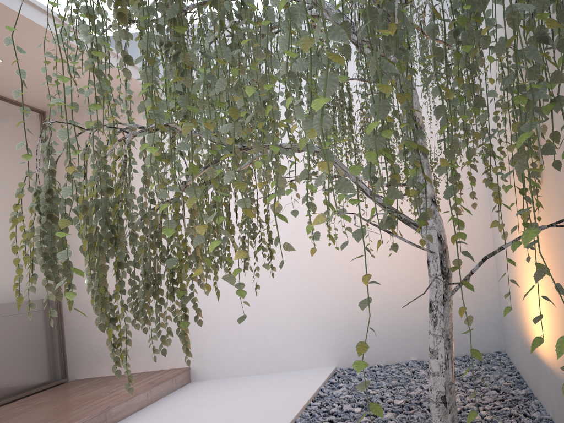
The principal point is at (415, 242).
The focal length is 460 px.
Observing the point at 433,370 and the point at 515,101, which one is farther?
the point at 433,370

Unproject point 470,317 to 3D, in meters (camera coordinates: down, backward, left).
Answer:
(0.16, -1.01, -0.13)

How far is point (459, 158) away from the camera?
4.05m

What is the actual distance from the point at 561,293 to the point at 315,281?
3623 millimetres

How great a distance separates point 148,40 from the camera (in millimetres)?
978

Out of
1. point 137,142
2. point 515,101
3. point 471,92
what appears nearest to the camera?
point 515,101

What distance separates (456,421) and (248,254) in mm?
1121

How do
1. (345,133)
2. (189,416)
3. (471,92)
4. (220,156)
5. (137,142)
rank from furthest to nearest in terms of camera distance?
(137,142), (189,416), (345,133), (220,156), (471,92)

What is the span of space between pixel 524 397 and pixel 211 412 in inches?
82.0

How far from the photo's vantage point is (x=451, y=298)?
1678 mm

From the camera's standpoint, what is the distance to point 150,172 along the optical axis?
45.1 inches

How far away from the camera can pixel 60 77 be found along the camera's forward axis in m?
1.07

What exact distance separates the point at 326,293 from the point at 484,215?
1541 mm

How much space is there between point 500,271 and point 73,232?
12.6 feet

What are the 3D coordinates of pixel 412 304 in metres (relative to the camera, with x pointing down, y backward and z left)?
(0.54, -4.05, -0.01)

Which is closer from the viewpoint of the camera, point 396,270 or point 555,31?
point 555,31

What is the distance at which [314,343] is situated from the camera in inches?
161

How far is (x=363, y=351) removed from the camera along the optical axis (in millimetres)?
869

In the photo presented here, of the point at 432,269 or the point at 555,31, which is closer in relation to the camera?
the point at 555,31

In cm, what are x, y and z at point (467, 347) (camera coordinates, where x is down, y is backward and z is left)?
(91, -402, -49)

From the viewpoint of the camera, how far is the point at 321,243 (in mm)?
4098

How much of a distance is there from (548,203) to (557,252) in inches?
9.0

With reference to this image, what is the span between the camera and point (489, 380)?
321cm
